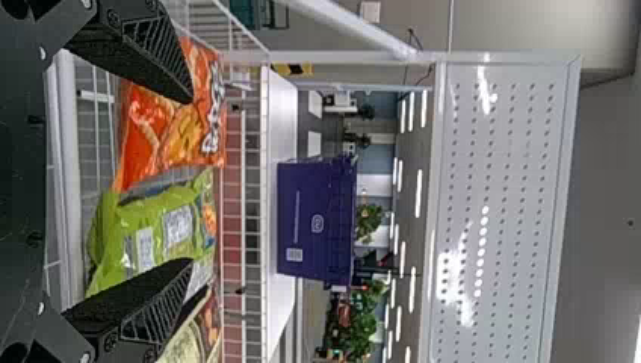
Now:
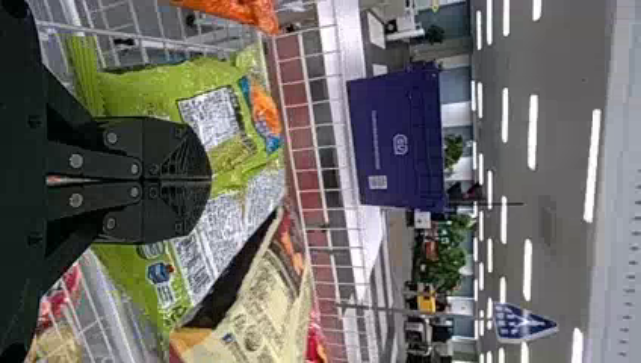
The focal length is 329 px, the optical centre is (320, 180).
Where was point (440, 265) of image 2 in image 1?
[352, 331]
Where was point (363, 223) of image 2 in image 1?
[277, 290]
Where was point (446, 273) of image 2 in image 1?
[357, 340]
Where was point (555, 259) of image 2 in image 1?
hidden
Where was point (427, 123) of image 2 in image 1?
[341, 208]
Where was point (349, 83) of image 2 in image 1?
[280, 165]
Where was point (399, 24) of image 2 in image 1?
[337, 99]
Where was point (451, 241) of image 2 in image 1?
[364, 306]
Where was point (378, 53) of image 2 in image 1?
[315, 122]
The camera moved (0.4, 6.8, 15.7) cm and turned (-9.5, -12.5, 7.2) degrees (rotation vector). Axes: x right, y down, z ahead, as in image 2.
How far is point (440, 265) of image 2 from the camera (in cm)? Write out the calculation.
Match in image 1: (352, 331)
Lens distortion: small
Corrected for the turn = (352, 331) rotated by (9.5, 12.5, -7.2) degrees = (439, 265)
Shift in x = 439 - 440 = -1 px, too small to triangulate
Estimated depth: about 940.1 cm
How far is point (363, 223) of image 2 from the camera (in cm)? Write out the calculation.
Match in image 1: (277, 290)
Lens distortion: small
Corrected for the turn = (277, 290) rotated by (9.5, 12.5, -7.2) degrees = (360, 232)
Shift in y = 232 - 223 = 9 px, too small to triangulate
Estimated depth: about 142.9 cm
